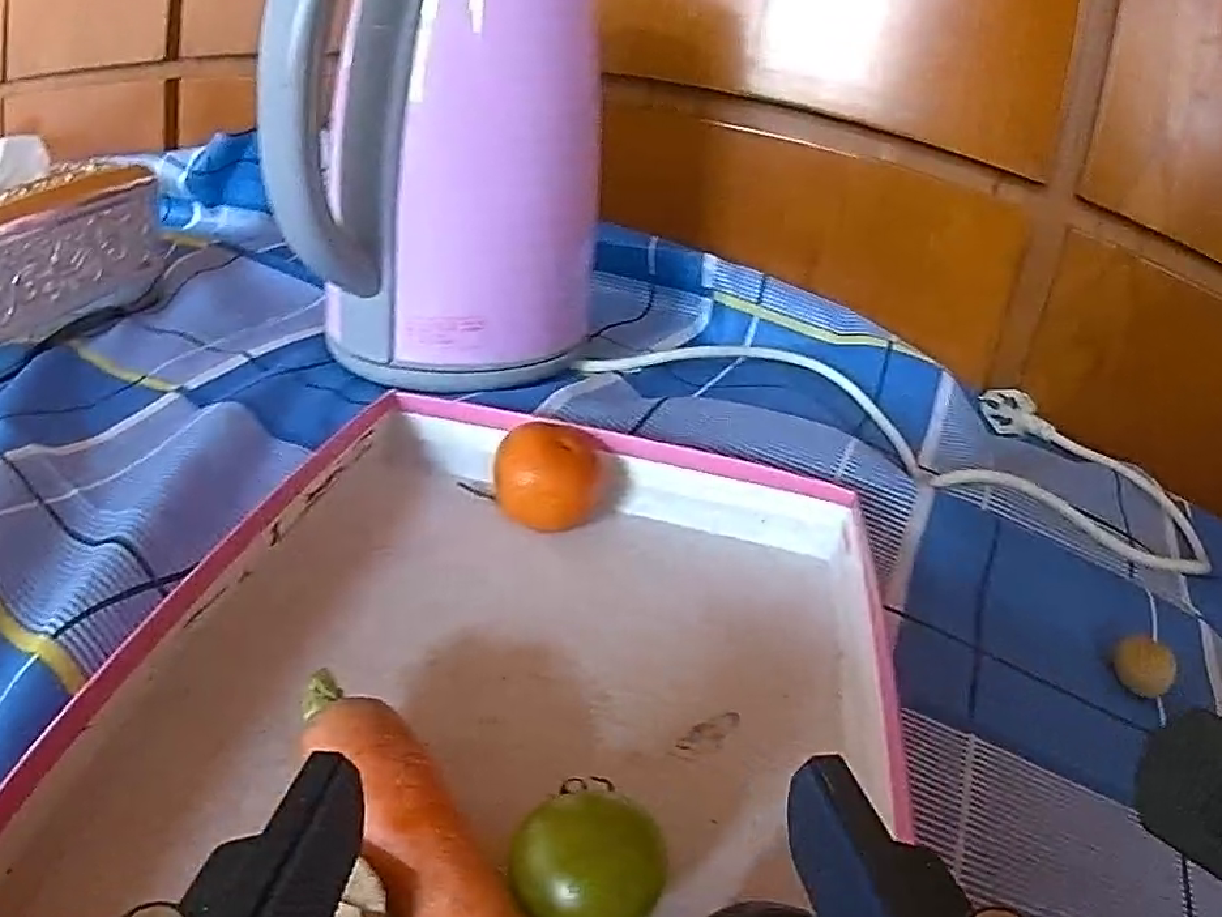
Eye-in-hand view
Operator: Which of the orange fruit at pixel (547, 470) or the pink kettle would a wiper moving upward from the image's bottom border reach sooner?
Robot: the orange fruit
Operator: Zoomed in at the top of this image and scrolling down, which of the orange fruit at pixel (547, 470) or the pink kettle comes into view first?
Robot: the pink kettle
